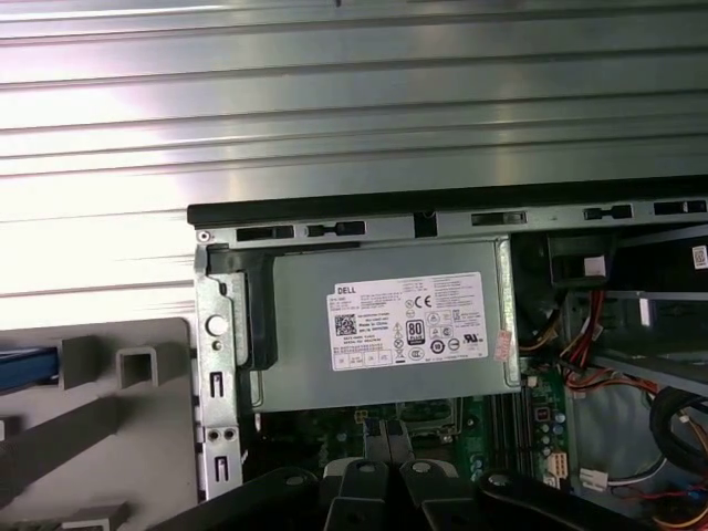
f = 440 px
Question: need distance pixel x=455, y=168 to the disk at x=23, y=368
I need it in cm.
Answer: 35.9 cm

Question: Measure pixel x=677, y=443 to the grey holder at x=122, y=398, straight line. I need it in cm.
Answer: 43.4 cm

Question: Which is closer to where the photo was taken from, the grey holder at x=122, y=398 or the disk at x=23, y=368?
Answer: the disk

